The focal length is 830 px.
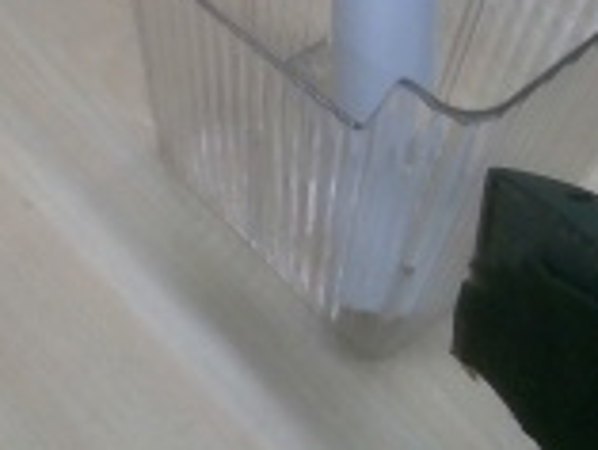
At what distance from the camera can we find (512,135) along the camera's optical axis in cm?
15.3

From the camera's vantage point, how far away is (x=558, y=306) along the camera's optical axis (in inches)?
3.63

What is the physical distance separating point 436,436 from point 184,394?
0.211 feet

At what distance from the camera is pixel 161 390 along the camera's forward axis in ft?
0.73

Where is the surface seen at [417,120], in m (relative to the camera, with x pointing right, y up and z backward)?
(0.019, 0.018, -0.147)

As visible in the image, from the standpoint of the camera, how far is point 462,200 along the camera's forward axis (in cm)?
16.9

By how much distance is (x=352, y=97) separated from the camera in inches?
8.20

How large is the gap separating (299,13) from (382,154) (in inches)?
4.89

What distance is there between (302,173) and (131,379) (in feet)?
0.25

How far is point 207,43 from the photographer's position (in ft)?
0.62

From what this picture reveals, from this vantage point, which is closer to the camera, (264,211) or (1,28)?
(264,211)

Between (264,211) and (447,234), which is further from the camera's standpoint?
(264,211)

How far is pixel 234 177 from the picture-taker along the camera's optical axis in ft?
0.74

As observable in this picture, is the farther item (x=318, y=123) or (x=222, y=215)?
(x=222, y=215)

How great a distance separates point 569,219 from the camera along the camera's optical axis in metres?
0.09

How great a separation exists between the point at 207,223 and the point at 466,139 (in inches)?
4.83

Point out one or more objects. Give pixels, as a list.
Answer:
- clear ribbed plastic container (462, 66)

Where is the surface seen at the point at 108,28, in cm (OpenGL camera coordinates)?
(-6.9, 7.2, -29.3)
